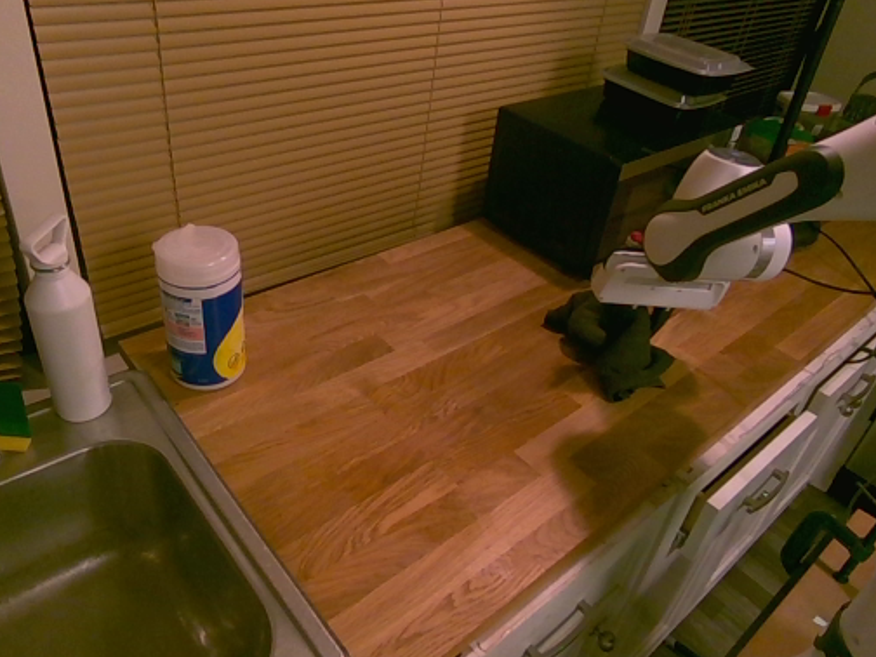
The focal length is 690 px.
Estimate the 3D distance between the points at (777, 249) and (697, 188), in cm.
12.3
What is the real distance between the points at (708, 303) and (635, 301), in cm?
11.5
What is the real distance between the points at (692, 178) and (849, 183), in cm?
25.3
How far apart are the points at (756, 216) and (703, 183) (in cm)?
17.8
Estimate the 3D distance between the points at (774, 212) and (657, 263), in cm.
15.4
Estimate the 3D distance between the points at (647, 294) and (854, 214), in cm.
35.7
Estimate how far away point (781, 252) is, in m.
0.81
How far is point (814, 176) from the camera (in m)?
0.65
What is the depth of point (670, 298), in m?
1.01
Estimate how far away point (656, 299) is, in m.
1.01
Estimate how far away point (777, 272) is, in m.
0.83
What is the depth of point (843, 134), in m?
0.66
